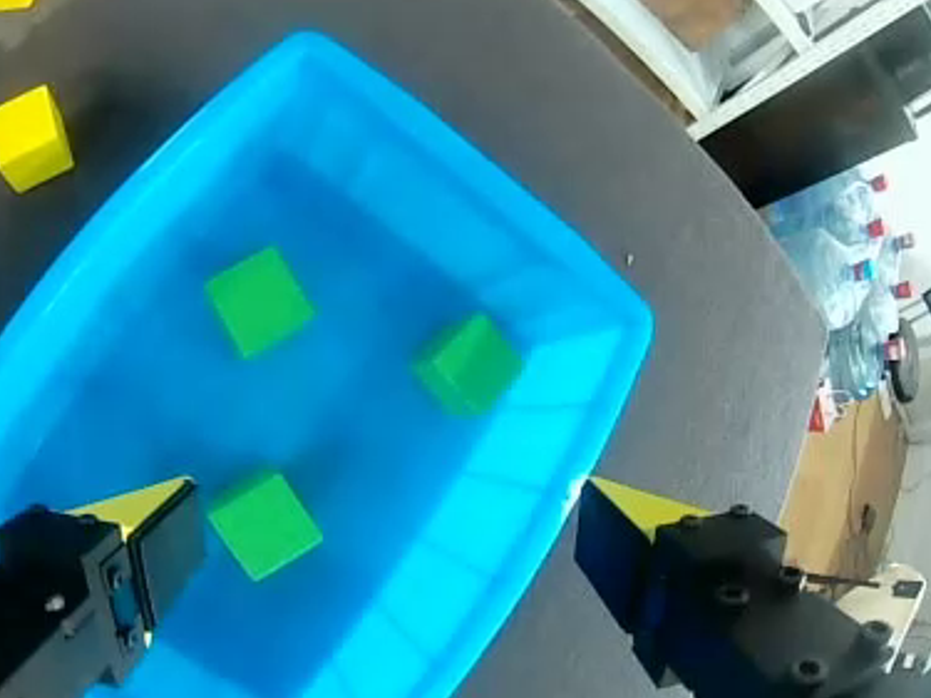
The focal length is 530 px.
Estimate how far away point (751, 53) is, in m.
1.239
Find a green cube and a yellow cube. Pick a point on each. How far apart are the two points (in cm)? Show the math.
Green cube: pixel (261, 306), depth: about 17.3 cm
Yellow cube: pixel (31, 147), depth: about 16.2 cm
Offset in the image plane: about 11.9 cm
Depth offset = 17.3 - 16.2 = 1.1 cm
Total distance = sqrt(offset in the image plane^2 + depth offset^2) = sqrt(11.9^2 + 1.1^2) = 12.0 cm
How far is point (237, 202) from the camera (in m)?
0.205
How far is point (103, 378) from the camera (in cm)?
17.5
